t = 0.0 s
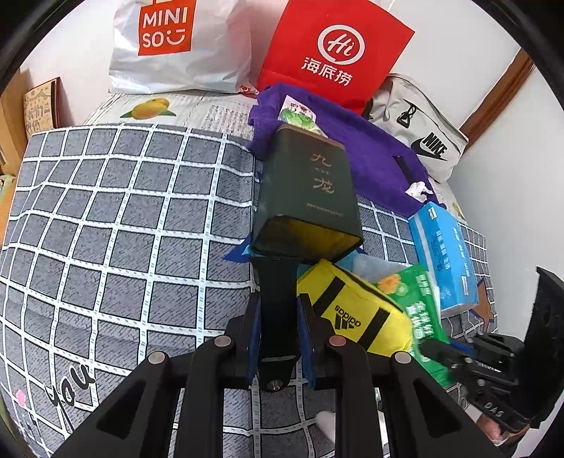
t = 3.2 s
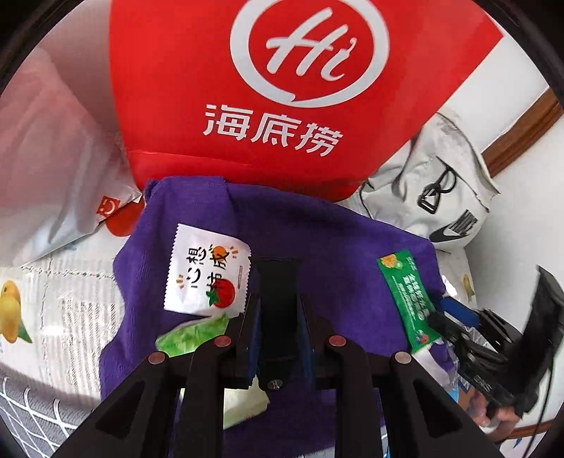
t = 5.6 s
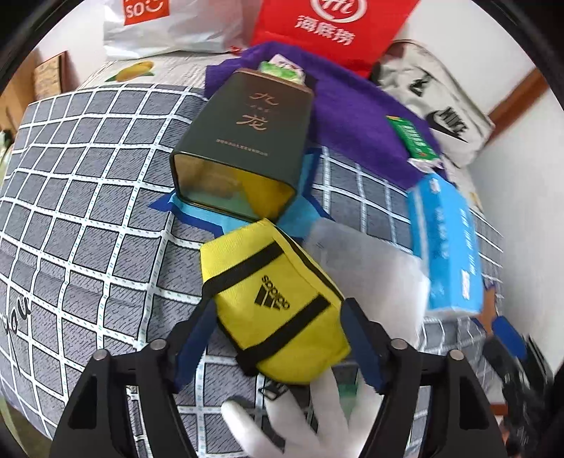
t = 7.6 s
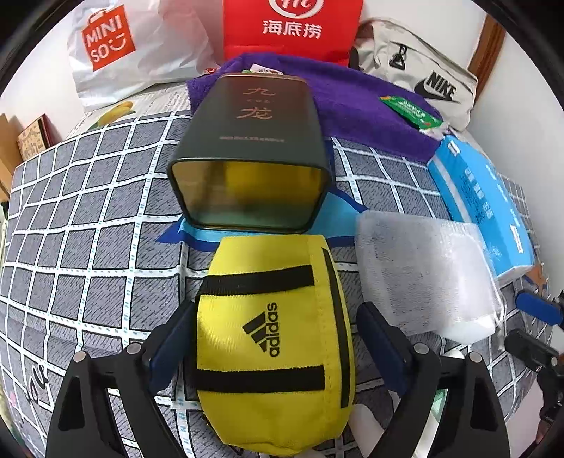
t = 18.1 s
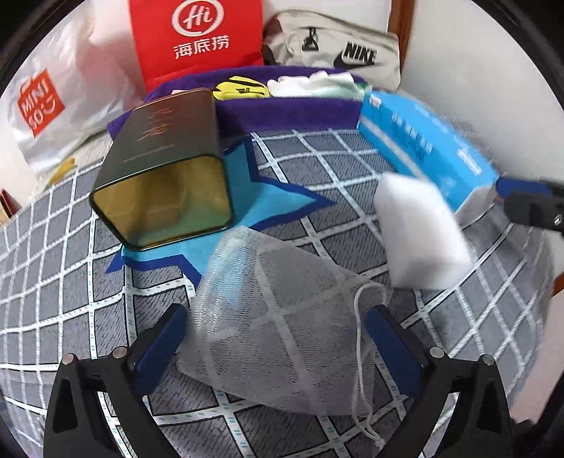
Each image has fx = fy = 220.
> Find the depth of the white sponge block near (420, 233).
10.2 centimeters
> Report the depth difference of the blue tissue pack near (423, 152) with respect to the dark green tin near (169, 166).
5.1 centimeters
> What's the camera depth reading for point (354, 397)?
8.7 centimeters
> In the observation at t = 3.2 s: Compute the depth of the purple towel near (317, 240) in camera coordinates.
21.4 centimeters
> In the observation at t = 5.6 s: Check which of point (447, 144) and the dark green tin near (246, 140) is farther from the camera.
point (447, 144)
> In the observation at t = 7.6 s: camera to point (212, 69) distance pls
26.9 centimeters
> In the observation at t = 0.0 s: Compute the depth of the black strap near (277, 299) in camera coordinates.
11.6 centimeters
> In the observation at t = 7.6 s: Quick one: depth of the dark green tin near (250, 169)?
9.3 centimeters
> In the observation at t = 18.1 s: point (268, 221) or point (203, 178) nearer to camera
point (203, 178)
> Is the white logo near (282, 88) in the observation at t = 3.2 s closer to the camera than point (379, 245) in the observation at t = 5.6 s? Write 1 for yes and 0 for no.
1
